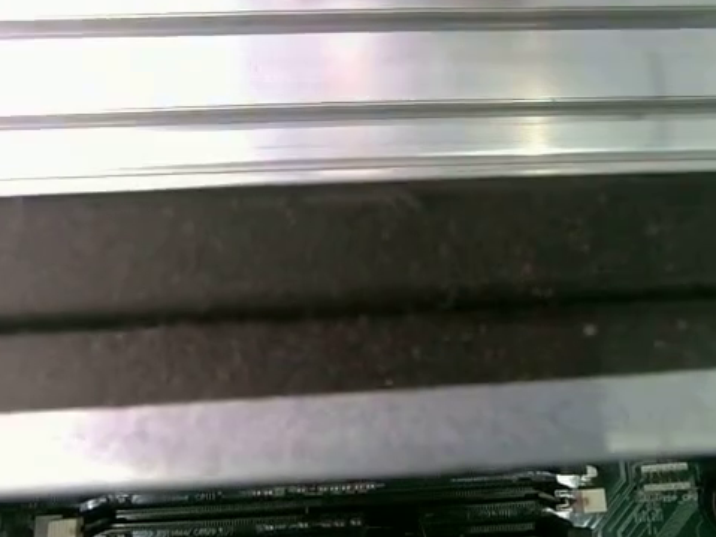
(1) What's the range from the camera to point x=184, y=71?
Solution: I'd estimate 23.2 cm.
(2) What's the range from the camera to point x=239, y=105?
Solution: I'd estimate 23.0 cm.
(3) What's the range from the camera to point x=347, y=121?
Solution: I'd estimate 23.1 cm.
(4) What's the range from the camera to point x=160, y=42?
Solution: I'd estimate 23.4 cm.
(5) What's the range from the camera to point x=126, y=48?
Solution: I'd estimate 23.3 cm.
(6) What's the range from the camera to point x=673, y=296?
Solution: I'd estimate 3.8 cm.
